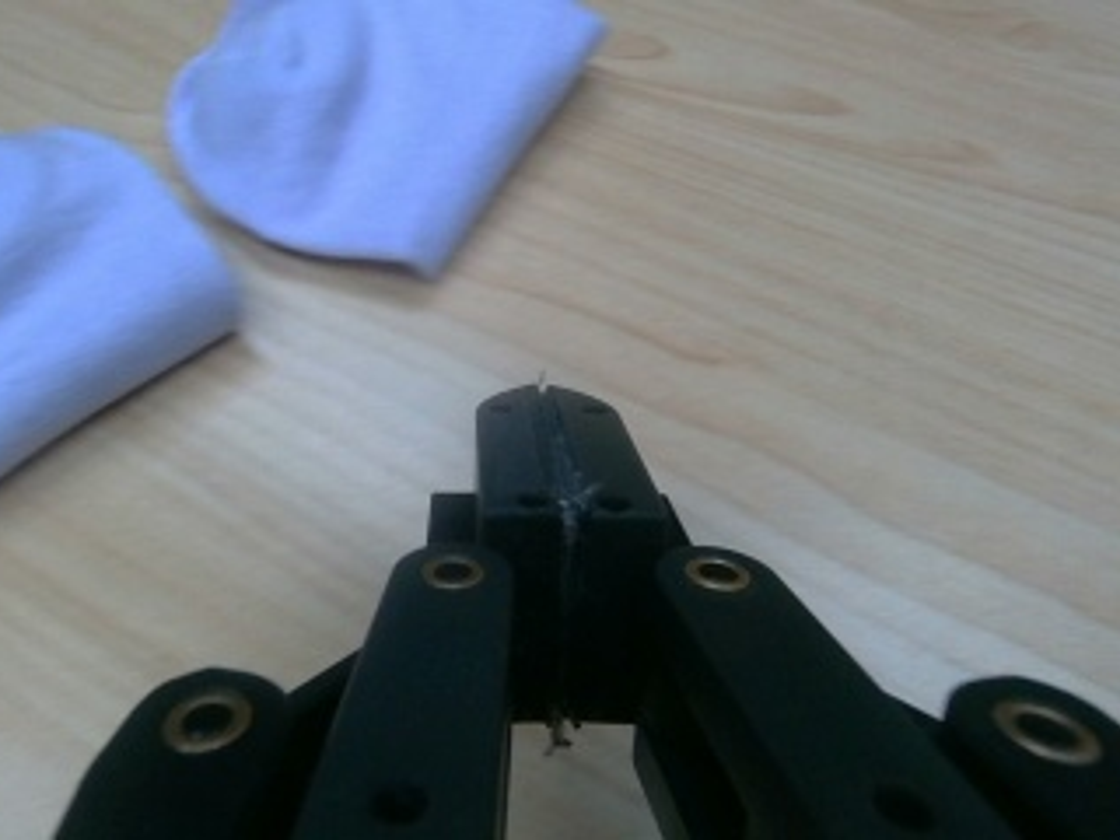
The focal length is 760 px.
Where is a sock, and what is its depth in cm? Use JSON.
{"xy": [365, 106], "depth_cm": 17.2}
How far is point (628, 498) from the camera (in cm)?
7.9
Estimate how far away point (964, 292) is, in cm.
16.9
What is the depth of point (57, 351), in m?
0.145
